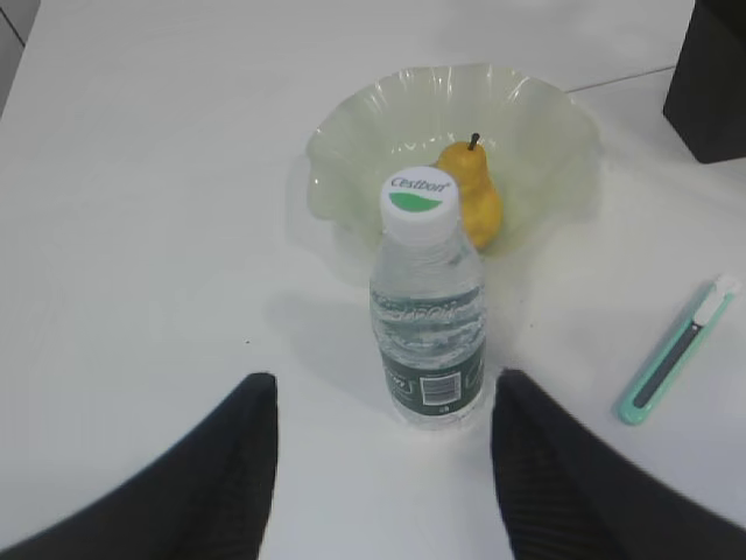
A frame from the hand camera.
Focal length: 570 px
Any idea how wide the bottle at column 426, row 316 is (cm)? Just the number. 5.4
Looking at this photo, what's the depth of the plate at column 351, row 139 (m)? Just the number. 0.473
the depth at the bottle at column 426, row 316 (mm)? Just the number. 260
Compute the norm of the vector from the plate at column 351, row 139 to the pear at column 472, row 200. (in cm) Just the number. 13.4
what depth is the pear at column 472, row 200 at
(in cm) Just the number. 38.8
